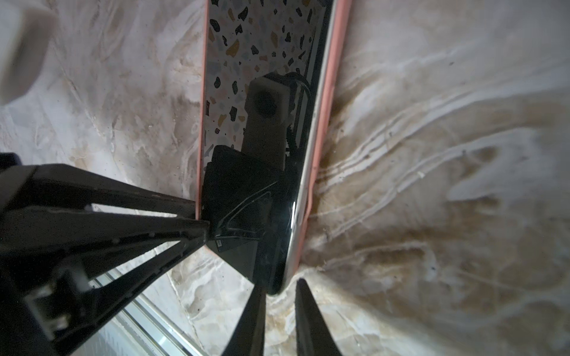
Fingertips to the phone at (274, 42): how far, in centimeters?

11 centimeters.

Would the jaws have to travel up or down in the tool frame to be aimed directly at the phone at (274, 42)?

Up.

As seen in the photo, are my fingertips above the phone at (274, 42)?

No.

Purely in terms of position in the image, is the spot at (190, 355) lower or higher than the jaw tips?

Lower.

